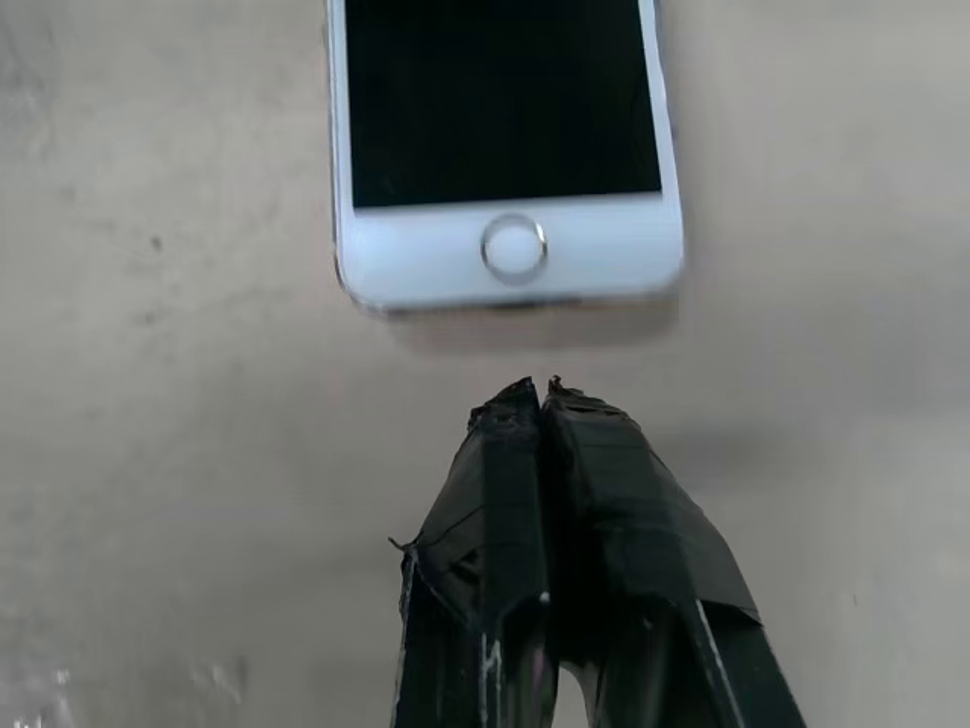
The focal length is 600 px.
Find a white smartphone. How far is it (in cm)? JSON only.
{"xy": [503, 160], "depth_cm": 10.3}
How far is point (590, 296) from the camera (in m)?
0.11
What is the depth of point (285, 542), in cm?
10.8
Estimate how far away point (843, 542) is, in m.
0.11
